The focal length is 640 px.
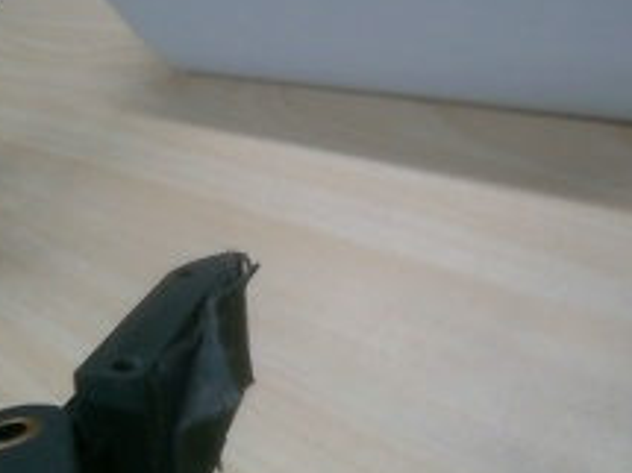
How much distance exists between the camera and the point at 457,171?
0.716ft

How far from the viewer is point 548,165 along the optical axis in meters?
0.202

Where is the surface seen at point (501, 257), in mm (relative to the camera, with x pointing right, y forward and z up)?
(57, 191, -6)

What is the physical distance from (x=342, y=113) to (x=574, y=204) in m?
0.109

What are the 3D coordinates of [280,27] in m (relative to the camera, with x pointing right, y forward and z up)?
(-0.013, 0.252, 0.081)

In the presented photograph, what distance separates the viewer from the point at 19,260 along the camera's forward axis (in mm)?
306

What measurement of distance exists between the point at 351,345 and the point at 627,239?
3.46 inches

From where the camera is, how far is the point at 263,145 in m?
0.275

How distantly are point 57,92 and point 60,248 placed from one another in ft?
0.441

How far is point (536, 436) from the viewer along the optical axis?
15.6 cm

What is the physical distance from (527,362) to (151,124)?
0.225 metres

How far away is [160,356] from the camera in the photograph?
72mm

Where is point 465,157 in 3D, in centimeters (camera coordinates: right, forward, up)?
(5.3, 22.0, 2.8)

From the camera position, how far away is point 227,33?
0.276 m

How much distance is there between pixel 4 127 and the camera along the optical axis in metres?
0.393

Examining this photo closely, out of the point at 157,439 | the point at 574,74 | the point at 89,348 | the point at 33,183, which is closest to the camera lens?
the point at 157,439

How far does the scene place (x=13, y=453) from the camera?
0.211 ft

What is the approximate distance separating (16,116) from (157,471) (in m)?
0.374

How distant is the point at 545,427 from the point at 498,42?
116 mm

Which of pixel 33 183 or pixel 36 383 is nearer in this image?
pixel 36 383

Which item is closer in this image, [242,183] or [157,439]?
[157,439]

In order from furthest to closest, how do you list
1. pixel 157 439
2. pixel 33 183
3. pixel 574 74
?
pixel 33 183
pixel 574 74
pixel 157 439

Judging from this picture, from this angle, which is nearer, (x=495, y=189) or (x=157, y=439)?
(x=157, y=439)
